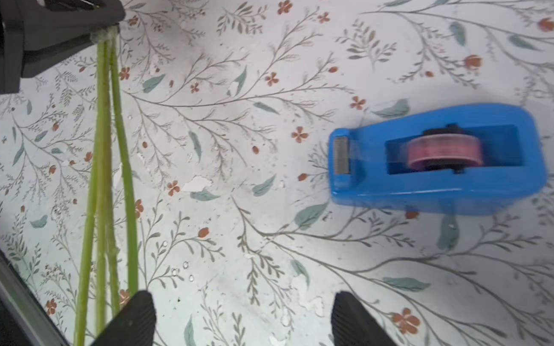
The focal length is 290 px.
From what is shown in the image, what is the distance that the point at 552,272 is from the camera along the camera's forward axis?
0.202m

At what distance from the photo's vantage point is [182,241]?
26.4 cm

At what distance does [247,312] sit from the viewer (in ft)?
0.779

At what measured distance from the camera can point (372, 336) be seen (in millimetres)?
79

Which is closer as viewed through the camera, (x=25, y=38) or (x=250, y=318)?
(x=25, y=38)

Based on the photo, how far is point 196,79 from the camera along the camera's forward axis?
0.302m

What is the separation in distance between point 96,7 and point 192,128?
135mm

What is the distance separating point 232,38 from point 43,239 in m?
0.304

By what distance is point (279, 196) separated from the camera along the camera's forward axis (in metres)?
0.252

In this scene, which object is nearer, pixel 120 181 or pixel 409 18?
pixel 409 18

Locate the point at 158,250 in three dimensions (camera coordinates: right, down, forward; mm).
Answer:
(-114, 69, 268)

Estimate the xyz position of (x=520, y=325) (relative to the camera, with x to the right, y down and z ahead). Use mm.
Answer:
(144, 84, 200)

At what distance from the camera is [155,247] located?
269 mm

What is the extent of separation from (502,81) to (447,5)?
76 millimetres

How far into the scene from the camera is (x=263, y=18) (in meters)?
0.298

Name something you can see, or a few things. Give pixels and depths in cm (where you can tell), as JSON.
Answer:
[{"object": "tape", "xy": [442, 152], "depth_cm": 17.9}, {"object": "bouquet", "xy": [107, 161]}, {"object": "blue dispenser", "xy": [360, 188], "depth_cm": 20.8}]

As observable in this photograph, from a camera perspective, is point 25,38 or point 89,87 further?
point 89,87

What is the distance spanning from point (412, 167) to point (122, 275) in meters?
0.266
